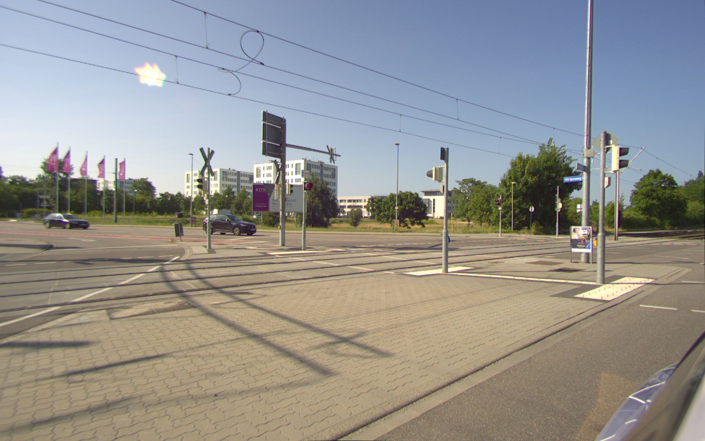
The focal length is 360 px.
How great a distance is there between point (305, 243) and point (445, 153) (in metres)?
11.6

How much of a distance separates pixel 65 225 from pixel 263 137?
28252 millimetres

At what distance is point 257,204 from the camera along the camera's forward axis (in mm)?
52398

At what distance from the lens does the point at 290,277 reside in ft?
31.0

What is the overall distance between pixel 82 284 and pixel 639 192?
285ft

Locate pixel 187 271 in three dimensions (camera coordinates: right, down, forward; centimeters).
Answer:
(-444, 147, 1012)

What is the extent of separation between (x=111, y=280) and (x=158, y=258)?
4.14 metres

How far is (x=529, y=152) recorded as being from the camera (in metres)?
40.8

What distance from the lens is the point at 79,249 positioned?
16.1 m

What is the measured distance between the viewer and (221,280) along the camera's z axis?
8827 millimetres

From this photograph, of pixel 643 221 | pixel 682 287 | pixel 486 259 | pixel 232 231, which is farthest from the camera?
pixel 643 221

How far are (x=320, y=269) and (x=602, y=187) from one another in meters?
7.46

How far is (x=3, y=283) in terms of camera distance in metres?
8.10

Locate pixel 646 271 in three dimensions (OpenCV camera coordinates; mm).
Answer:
(8422, 1489, 10276)

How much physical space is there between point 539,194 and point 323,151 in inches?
1174

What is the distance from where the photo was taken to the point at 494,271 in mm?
10403

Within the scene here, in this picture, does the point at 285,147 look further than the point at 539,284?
Yes

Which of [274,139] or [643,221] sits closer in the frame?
[274,139]

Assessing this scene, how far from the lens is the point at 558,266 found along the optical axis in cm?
1138

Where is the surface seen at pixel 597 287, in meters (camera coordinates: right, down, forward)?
(5.39, 1.47, 7.87)

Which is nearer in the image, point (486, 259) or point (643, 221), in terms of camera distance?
point (486, 259)

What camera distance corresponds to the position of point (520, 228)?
4107cm

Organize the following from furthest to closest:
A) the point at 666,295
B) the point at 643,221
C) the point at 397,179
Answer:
the point at 643,221
the point at 397,179
the point at 666,295
